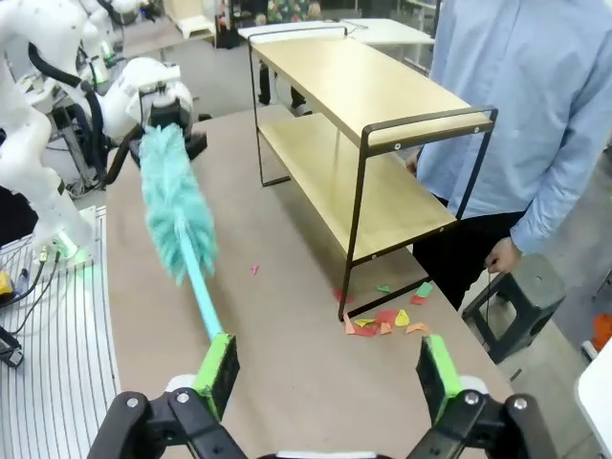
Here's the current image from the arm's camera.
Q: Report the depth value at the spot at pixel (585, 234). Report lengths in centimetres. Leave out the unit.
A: 163.7
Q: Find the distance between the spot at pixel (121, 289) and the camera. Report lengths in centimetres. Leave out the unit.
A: 67.4
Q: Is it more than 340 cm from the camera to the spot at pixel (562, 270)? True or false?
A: false
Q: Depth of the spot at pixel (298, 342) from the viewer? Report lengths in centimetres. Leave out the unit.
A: 54.4
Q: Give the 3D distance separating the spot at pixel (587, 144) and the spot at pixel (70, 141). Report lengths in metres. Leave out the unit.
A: 2.841
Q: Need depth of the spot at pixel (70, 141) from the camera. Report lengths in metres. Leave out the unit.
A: 2.152
